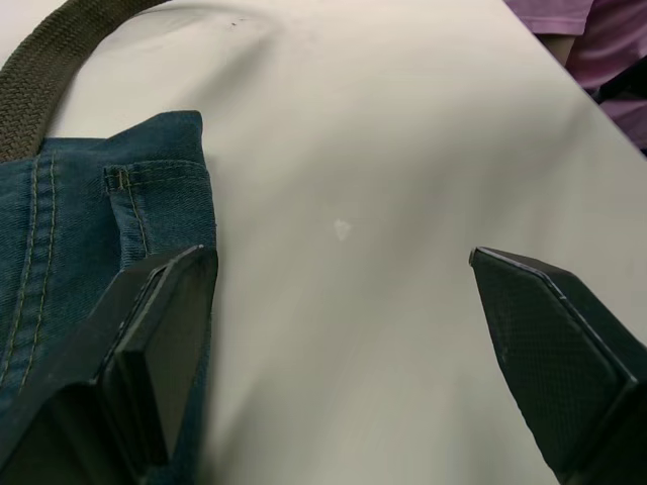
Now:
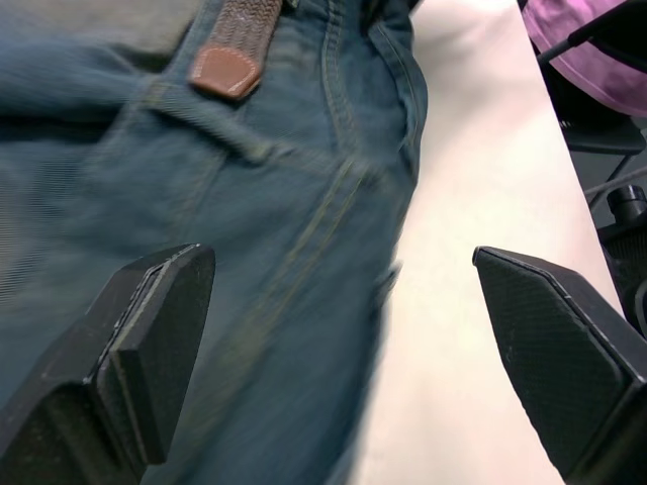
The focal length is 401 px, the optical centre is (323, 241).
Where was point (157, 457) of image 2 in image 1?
on the gripper
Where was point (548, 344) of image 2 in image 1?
on the gripper
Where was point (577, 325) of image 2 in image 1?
on the gripper
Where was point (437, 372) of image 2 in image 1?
out of view
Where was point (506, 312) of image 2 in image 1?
on the gripper
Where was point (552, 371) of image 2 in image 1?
on the gripper
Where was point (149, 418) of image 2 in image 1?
on the gripper
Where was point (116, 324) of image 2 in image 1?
on the gripper
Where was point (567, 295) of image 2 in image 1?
on the gripper
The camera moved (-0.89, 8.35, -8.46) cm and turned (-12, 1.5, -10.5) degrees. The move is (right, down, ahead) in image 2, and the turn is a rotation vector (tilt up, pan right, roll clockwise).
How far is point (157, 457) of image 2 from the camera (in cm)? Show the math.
Same point in image 1: it moves with the camera, so can't triangulate
Depth: about 6.7 cm
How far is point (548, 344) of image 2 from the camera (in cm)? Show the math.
Same point in image 1: it moves with the camera, so can't triangulate
Depth: about 7.2 cm
